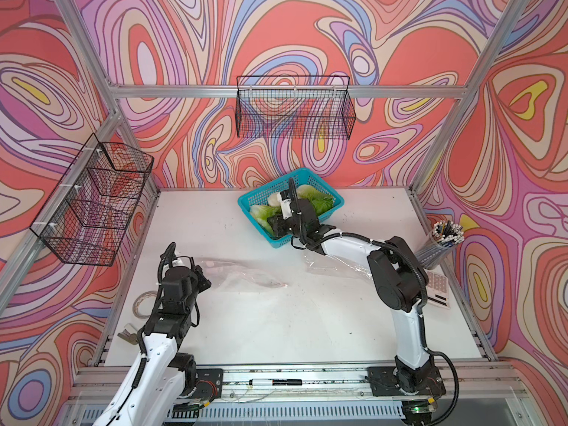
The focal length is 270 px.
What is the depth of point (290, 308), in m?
0.890
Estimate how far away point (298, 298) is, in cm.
90.8
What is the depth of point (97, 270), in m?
0.877
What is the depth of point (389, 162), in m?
1.160
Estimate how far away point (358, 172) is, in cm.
120.5
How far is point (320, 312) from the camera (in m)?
0.884
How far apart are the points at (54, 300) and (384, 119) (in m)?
1.178
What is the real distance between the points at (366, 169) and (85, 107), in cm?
104.9
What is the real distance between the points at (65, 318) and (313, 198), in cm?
84.5
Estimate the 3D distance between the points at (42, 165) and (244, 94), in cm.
58.8
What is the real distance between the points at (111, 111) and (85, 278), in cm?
56.0
